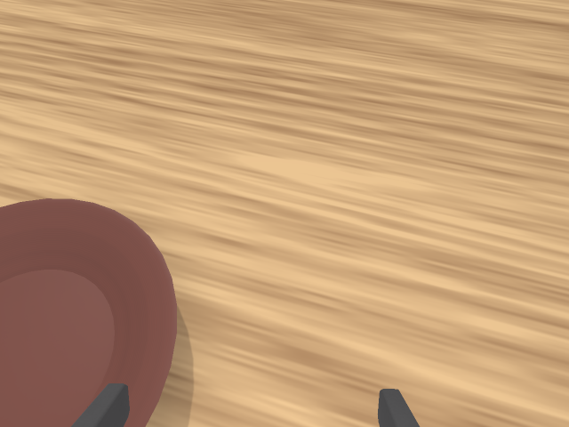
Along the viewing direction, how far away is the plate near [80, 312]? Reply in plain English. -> The plate near [80, 312] appears at a camera distance of 19.9 centimeters.
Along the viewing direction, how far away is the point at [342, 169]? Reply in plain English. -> The point at [342, 169] appears at a camera distance of 24.6 centimeters.
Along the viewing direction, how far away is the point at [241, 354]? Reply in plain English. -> The point at [241, 354] appears at a camera distance of 18.9 centimeters.
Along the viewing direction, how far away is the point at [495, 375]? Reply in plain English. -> The point at [495, 375] appears at a camera distance of 18.0 centimeters.
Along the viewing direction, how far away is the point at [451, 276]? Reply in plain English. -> The point at [451, 276] appears at a camera distance of 20.6 centimeters.
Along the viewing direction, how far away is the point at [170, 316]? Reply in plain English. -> The point at [170, 316] appears at a camera distance of 17.9 centimeters.
